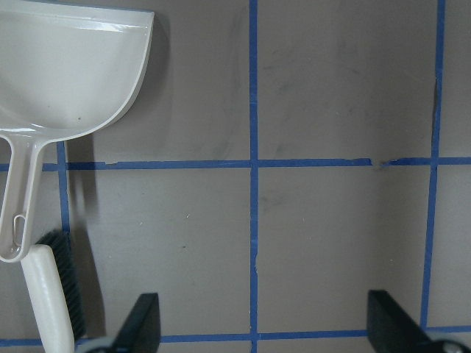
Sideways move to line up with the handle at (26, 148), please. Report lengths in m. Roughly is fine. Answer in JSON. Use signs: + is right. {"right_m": -0.25}
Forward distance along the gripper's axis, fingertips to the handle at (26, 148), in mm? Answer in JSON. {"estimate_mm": 224}
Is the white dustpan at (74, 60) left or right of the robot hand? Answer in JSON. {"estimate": "left"}
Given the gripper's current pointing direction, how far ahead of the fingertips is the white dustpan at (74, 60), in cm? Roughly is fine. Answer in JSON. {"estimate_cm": 28}
